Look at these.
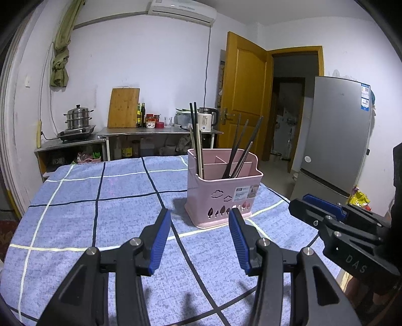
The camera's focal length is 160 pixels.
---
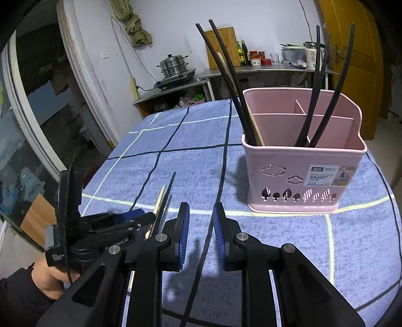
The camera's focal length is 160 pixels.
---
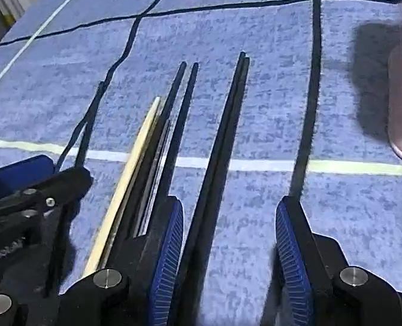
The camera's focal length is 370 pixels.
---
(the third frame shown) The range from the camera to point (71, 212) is 20 centimeters.
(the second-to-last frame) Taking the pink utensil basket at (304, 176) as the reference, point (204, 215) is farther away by 8 centimeters.
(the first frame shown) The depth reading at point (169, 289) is 15 centimeters.
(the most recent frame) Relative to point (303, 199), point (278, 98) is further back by 4 centimeters.
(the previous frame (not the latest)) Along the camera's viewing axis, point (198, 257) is 16 centimeters out.
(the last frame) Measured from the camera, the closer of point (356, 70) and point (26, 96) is point (356, 70).
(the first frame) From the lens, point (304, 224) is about 29 centimeters away.
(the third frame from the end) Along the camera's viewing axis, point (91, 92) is 108 centimeters out.
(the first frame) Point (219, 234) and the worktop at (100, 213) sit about 23 centimeters from each other.
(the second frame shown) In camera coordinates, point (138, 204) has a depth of 25 centimeters.
